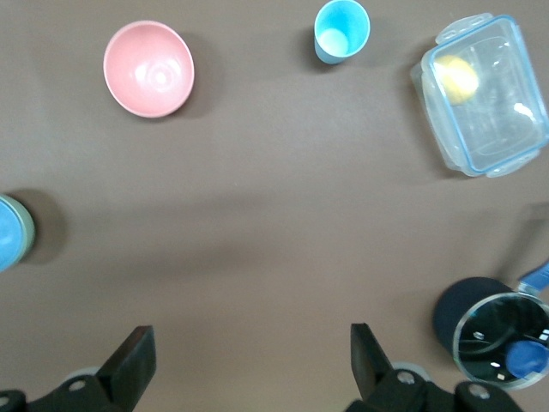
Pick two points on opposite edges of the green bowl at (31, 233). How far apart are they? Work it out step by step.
Real size ~ 10.2 cm
Opposite edges: (17, 201), (17, 262)
Size in the image = 262 - 201 = 61 px
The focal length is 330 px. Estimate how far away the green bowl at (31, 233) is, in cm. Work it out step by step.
Distance from the camera = focal length * real size / size in the image = 330 * 10.2 / 61 = 55.2 cm
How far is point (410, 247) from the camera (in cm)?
59.9
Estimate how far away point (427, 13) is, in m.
0.534
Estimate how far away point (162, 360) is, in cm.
63.6
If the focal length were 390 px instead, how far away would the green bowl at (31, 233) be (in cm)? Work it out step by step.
Distance from the camera = focal length * real size / size in the image = 390 * 10.2 / 61 = 65.2 cm
